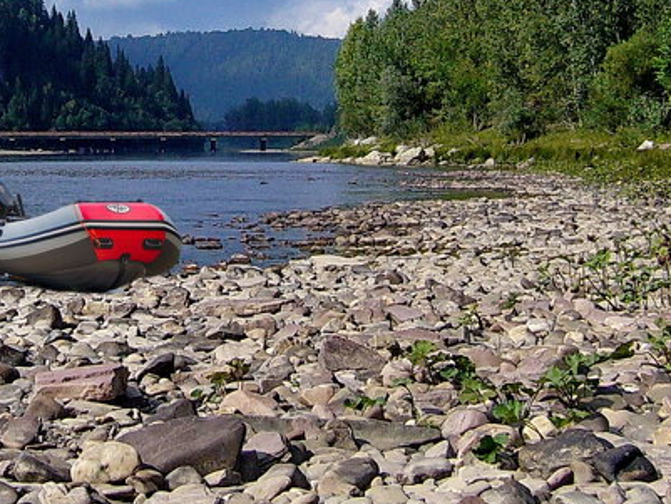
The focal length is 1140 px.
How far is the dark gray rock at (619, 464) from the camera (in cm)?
661.3
